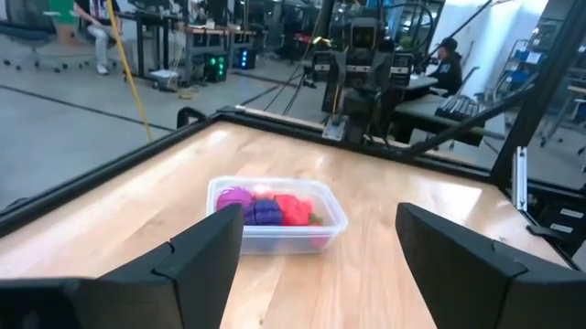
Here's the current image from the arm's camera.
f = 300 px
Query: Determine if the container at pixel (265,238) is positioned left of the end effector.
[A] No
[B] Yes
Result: [B] Yes
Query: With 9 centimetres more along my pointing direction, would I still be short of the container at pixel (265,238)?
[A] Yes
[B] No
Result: [A] Yes
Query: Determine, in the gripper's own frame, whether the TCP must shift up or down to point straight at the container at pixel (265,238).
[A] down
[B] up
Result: [A] down
